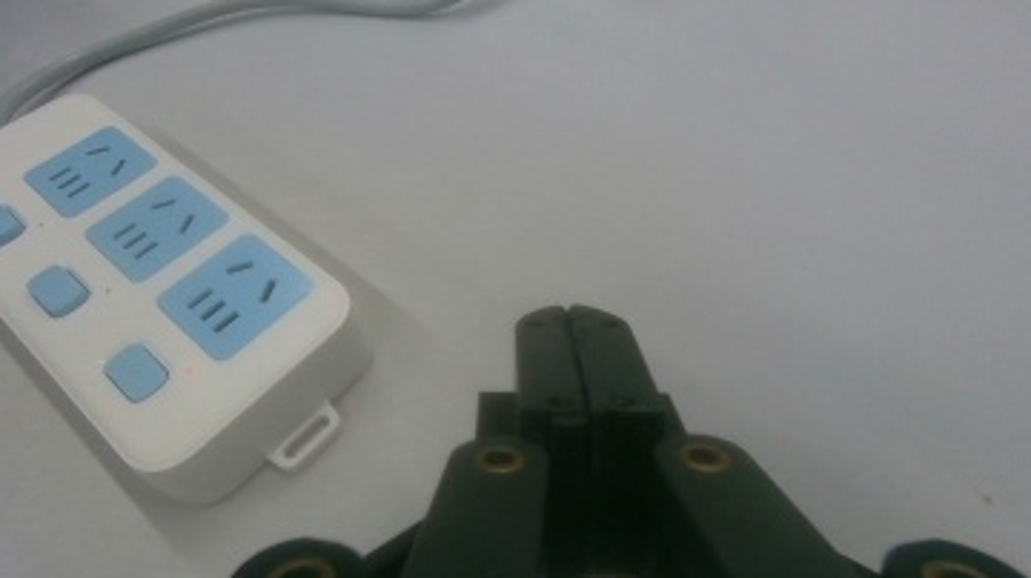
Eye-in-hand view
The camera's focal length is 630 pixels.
I'm about to grab the small blue square button. How wide is it, in mm? Leave out the unit. Answer: 12
